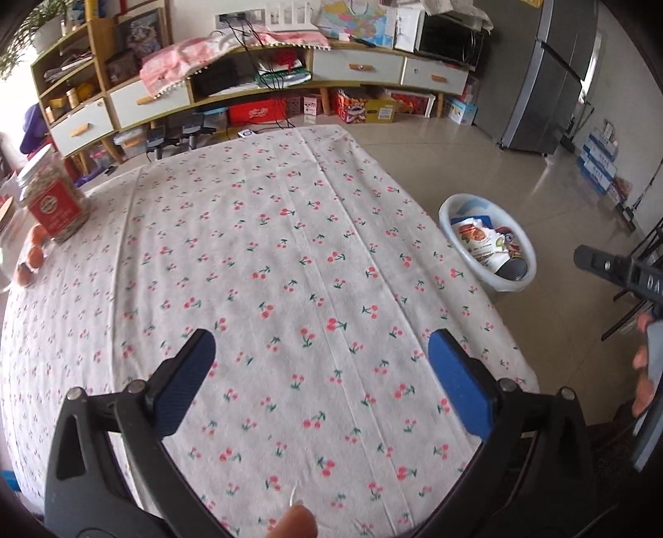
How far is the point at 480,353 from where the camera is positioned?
21.3 centimetres

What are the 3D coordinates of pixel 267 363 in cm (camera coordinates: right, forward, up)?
(-4.7, 20.5, -8.9)

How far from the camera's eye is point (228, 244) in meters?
0.28

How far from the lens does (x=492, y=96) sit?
1.08 m

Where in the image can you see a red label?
[52,198]

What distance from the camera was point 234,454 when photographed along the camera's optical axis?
15.4 cm

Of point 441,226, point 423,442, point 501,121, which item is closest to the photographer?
point 423,442

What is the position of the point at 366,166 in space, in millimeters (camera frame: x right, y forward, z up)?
(73, 384, 151)

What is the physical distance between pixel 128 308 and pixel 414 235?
0.35 meters

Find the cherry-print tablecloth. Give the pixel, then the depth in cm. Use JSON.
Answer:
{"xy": [270, 248], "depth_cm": 27.6}

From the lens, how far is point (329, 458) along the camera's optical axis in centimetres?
15.8

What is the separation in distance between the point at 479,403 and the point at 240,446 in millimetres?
186

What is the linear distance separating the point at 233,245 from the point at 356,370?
186mm

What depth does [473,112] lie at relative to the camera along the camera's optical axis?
126.8 centimetres

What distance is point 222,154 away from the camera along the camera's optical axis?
14.95 inches

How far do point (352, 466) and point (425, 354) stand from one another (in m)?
0.12

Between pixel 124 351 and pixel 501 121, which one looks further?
pixel 501 121

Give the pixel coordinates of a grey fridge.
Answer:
(547,74)

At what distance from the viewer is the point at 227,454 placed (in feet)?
0.50

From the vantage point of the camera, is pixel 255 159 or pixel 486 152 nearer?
pixel 255 159
